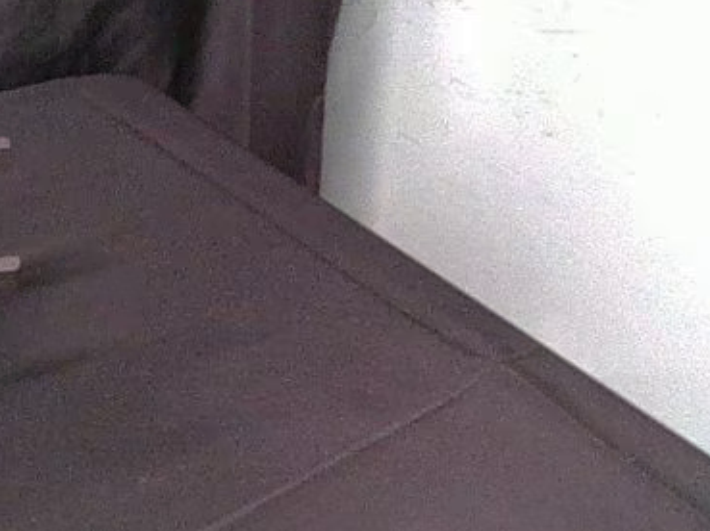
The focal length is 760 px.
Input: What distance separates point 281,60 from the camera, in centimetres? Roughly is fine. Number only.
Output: 84
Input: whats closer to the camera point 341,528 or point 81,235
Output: point 341,528
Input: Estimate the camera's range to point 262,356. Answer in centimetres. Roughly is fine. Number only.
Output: 44
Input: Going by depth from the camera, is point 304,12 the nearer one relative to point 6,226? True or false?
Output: false
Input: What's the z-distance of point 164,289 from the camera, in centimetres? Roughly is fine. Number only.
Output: 49
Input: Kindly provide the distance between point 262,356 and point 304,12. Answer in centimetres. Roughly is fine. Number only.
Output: 47
